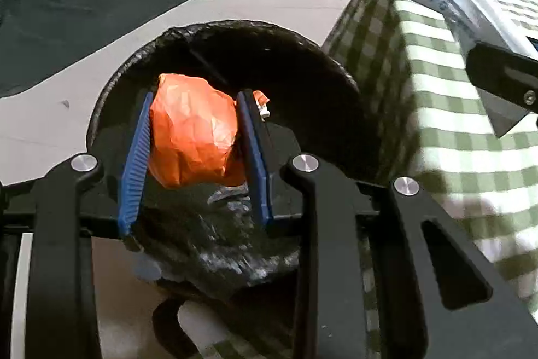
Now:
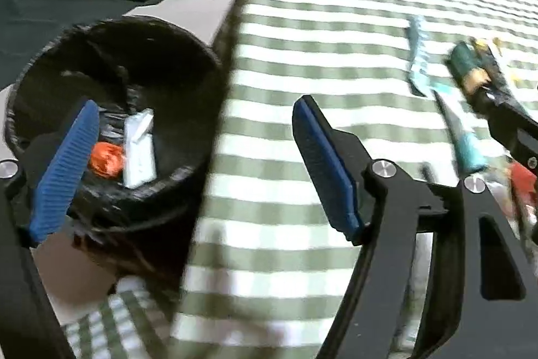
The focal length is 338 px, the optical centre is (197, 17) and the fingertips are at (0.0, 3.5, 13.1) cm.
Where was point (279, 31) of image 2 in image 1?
[435, 30]
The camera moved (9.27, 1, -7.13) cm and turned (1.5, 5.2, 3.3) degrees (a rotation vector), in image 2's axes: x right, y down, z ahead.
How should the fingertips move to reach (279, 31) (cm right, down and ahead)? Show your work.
Same point in image 1: (435, 30)
Lens distortion: too large to triangulate
Estimated depth ≈ 28.2 cm
Right of the camera ≈ 7.0 cm
Down from the camera ≈ 1.2 cm
From the fingertips = (right, down, depth) - fingertips = (7.0, 1.2, 28.2) - (0.0, 3.5, 13.1) = (7.0, -2.3, 15.1) cm
Would the fingertips close on that exact spot? no
